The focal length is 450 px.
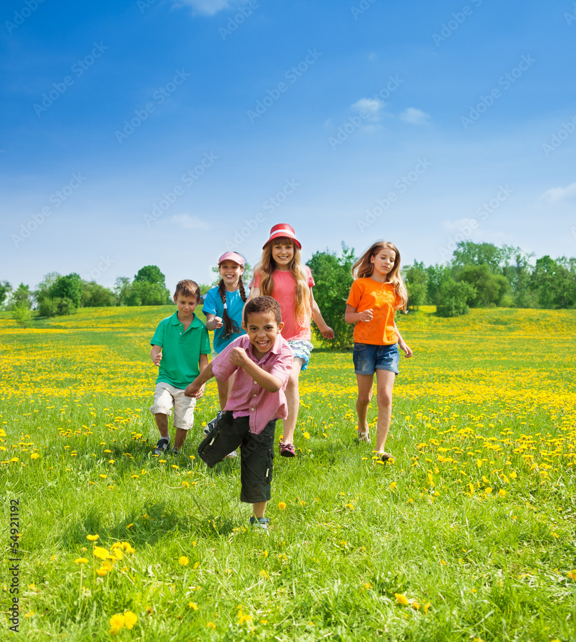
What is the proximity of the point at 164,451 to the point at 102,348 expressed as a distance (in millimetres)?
26121

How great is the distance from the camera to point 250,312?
3053 millimetres

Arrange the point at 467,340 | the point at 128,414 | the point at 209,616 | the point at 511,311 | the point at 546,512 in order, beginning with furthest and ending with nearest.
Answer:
the point at 511,311 > the point at 467,340 > the point at 128,414 > the point at 546,512 > the point at 209,616

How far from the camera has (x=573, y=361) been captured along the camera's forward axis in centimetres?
1941

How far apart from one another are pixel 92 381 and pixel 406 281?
221 ft

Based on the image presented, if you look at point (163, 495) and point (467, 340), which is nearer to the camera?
point (163, 495)

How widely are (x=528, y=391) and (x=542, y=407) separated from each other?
2.90m

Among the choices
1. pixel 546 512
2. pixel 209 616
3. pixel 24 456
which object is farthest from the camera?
pixel 24 456

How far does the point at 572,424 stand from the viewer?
5.61 meters

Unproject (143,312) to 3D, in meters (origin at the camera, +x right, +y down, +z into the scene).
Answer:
(-21.70, -1.30, 66.75)

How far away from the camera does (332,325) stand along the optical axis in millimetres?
28734

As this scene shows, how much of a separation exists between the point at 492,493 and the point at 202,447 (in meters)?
2.36

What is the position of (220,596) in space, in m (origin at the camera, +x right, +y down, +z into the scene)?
(-0.33, 1.36, 2.20)

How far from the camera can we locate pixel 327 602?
2184 millimetres

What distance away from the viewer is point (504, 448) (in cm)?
454

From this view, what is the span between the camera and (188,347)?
4906 millimetres

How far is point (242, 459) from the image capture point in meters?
3.12

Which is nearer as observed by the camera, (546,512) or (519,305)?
(546,512)

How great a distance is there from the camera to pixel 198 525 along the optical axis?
2969 millimetres

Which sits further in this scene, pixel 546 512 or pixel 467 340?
pixel 467 340

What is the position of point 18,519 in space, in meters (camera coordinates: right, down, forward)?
(-1.72, 1.27, 2.84)

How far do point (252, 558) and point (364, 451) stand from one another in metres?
2.28

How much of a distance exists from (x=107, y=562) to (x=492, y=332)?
153 ft
